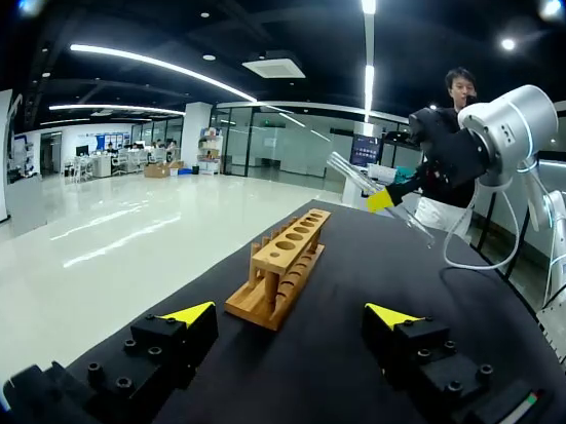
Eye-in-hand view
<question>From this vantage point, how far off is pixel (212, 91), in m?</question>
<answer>5.215 m.</answer>
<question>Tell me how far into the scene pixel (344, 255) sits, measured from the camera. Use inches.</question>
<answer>17.2 in.</answer>
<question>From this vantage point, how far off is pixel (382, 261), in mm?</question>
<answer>423 mm.</answer>
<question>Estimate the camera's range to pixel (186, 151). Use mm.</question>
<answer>6320 mm.</answer>
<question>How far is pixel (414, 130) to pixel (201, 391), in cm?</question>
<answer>38.0 cm.</answer>
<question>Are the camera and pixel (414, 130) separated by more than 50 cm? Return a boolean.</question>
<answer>False</answer>
